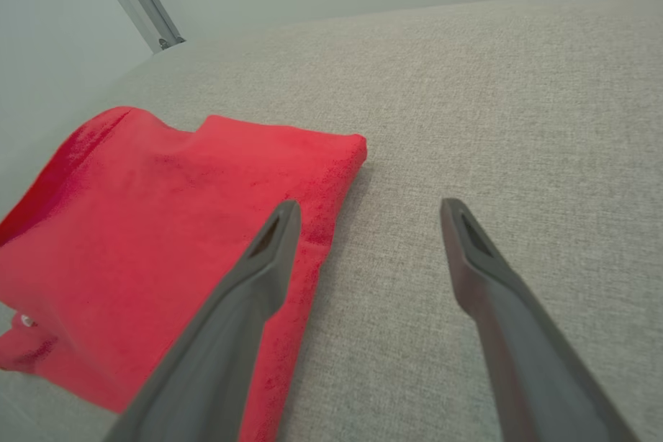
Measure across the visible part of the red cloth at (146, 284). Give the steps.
Physical size ≈ 15.6 cm
Edges: (107, 408), (197, 130)
Apparent size = sqrt((197 - 107)^2 + (408 - 130)^2) = 292 px
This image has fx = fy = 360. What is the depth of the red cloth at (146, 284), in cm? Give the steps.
Distance = focal length * physical size / apparent size = 360 * 15.6 / 292 = 19.2 cm
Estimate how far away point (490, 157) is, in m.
0.20
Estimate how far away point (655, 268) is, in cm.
14.3
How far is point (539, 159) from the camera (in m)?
0.19
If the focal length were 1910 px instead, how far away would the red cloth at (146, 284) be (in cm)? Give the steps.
Distance = focal length * physical size / apparent size = 1910 * 15.6 / 292 = 102.0 cm
